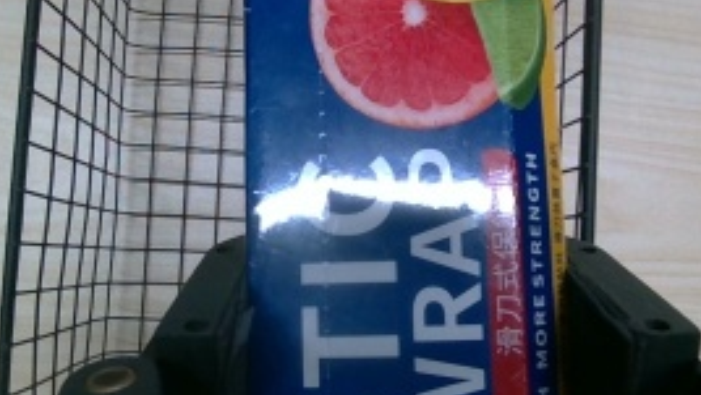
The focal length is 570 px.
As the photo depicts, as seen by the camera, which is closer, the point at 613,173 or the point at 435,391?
the point at 435,391

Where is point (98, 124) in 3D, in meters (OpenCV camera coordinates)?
(-0.096, -0.028, 0.218)

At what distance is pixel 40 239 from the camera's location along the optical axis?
0.697ft

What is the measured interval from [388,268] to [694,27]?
0.772 ft

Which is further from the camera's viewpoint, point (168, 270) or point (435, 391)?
point (168, 270)

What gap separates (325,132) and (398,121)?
1.0 centimetres

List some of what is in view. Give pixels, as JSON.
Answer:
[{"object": "black wire basket", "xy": [116, 124]}]

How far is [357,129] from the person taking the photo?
0.078 metres

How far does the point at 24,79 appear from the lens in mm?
144

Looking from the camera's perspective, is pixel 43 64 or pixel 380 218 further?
pixel 43 64

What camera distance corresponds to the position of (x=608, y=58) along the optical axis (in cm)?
24.1

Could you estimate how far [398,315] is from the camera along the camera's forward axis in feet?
0.243

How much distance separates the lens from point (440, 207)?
76 millimetres

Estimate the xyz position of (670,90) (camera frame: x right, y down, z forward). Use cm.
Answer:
(13.4, -4.5, 24.2)

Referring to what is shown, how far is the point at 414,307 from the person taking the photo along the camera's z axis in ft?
0.243

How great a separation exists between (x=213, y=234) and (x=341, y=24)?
153 millimetres

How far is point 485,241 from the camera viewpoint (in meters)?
0.076
